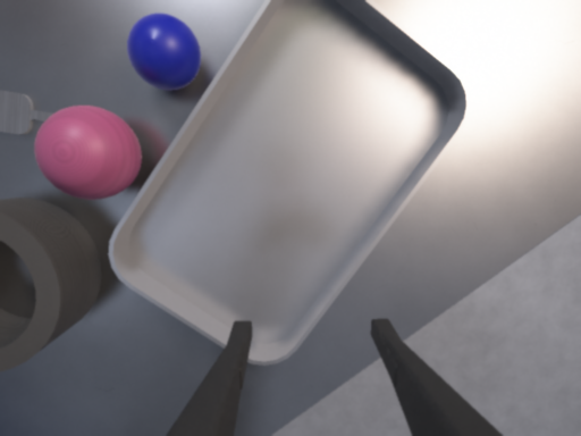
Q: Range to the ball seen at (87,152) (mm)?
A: about 190 millimetres
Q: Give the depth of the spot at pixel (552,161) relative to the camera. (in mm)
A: about 252 millimetres
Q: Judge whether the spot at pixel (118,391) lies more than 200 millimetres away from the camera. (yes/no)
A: yes
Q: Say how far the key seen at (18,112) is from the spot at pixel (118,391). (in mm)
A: about 213 millimetres
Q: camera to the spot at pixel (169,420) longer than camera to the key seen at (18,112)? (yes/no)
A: yes
